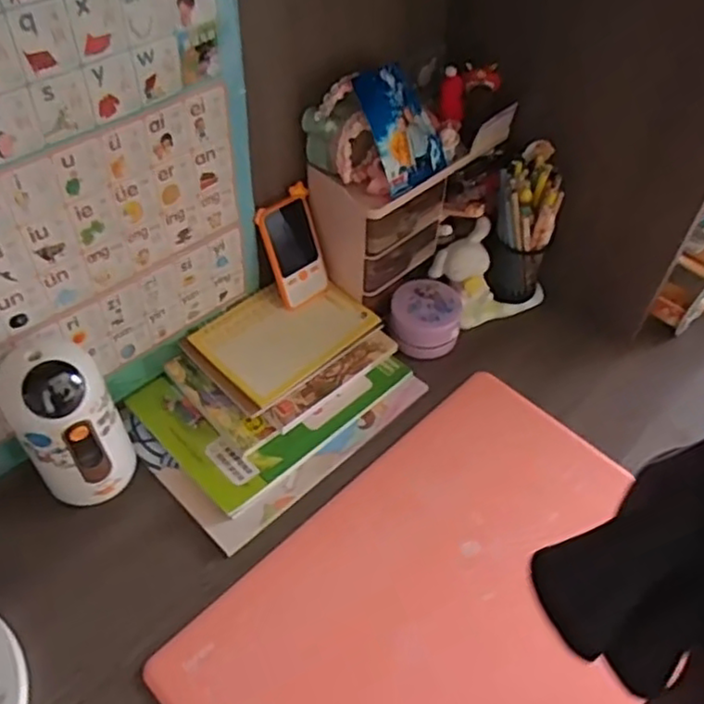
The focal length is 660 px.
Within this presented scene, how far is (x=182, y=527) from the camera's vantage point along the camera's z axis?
62.5 centimetres

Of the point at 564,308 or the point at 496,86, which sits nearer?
the point at 496,86

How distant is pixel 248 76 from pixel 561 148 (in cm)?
34.2

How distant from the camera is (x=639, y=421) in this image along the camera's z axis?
0.729m

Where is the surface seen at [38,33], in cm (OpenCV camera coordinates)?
(-20.2, -20.5, 42.8)

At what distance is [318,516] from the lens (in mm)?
652

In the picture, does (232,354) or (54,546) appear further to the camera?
(232,354)

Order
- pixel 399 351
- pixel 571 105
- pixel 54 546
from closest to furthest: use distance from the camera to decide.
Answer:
pixel 54 546
pixel 571 105
pixel 399 351

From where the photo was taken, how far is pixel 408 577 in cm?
61.4

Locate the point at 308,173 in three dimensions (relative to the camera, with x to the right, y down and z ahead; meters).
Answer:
(-0.046, -0.189, 0.705)

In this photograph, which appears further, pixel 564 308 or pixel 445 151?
pixel 564 308

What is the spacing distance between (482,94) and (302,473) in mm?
451

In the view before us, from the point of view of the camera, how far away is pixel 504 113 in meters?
0.751

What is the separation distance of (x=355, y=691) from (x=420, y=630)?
0.075 meters

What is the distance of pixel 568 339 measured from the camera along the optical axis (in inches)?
31.43

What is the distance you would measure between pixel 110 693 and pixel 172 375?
1.012ft

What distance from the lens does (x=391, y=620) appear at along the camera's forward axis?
59.0 cm

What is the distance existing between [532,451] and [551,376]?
14.0 cm

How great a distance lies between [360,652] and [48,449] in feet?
1.039

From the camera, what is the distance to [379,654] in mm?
571

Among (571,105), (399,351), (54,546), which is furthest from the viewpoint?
(399,351)

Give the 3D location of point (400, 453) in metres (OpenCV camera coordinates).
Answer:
(0.051, 0.106, 0.694)

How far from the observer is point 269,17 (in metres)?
0.570
